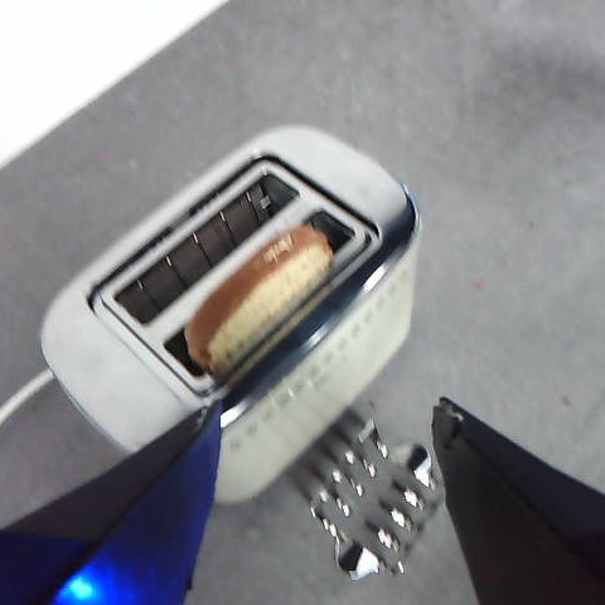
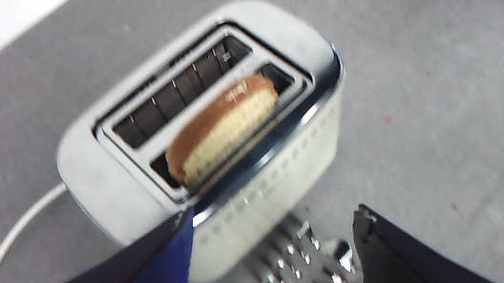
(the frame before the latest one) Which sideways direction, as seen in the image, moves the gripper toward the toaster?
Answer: left
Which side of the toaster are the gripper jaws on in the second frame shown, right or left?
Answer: right
